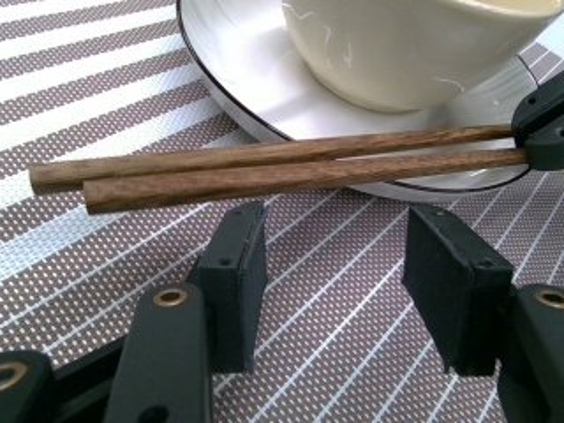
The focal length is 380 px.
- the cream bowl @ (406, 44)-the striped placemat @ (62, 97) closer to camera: The cream bowl
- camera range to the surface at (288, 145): 3.9 inches
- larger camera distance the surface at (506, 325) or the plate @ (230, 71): The plate @ (230, 71)
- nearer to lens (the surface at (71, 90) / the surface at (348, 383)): The surface at (348, 383)
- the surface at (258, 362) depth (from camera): 4.5 inches
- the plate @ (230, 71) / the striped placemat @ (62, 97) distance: 2.7 inches
